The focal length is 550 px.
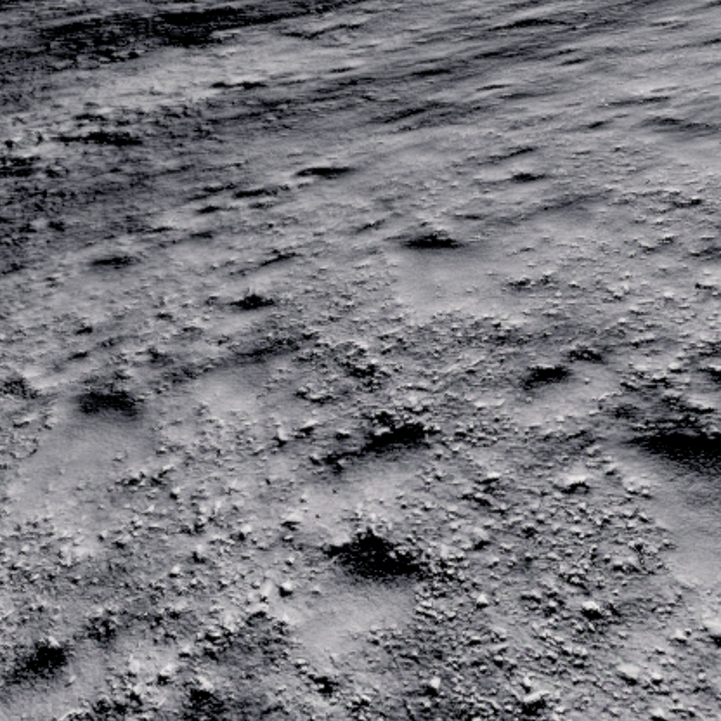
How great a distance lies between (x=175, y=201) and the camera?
1123 centimetres

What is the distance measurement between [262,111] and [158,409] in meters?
11.3

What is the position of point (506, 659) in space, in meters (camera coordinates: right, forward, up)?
(0.81, 3.05, -1.62)

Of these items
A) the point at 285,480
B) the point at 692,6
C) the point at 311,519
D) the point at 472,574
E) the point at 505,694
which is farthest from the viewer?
the point at 692,6

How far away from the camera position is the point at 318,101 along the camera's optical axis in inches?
558

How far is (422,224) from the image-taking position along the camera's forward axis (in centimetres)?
735

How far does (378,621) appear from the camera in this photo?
347 centimetres

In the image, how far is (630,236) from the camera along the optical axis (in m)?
5.63

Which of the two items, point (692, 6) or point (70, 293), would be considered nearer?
point (70, 293)

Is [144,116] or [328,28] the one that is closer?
[144,116]

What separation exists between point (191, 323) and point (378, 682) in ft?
16.6

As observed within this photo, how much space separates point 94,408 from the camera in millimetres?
6345

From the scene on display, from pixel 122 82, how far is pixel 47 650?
23340mm

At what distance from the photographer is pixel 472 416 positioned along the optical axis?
4449 mm

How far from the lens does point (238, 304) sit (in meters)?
7.18

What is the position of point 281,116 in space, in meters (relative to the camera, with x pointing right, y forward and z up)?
(-1.92, 13.89, 6.14)

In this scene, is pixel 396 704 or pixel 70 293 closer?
pixel 396 704

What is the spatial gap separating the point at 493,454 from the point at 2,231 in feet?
40.5

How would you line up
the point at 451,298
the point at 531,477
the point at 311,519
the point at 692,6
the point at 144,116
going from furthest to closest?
the point at 144,116
the point at 692,6
the point at 451,298
the point at 311,519
the point at 531,477

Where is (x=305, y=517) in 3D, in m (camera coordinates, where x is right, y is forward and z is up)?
(-0.38, 4.26, -1.15)

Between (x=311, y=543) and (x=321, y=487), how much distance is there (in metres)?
0.47

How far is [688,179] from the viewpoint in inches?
242

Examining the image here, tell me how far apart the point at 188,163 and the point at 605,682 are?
42.2 feet
